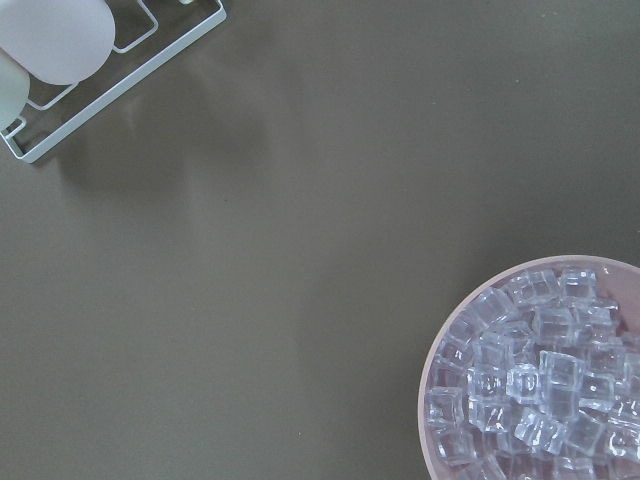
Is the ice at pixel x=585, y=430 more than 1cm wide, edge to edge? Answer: yes
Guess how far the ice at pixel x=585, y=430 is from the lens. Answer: 321mm
